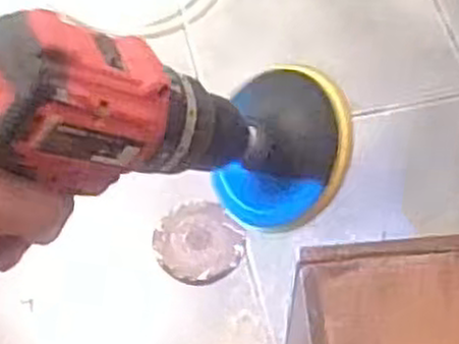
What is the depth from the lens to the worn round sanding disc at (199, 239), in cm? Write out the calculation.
Opposite edges: (151, 243), (246, 243)
Physical size across the line of sight ≈ 9.8 cm
Size in pixels = 246 - 151 = 95 px
Focal length ≈ 780 px
Distance = focal length · physical size / size in pixels = 780 · 9.8 / 95 = 80.5 cm
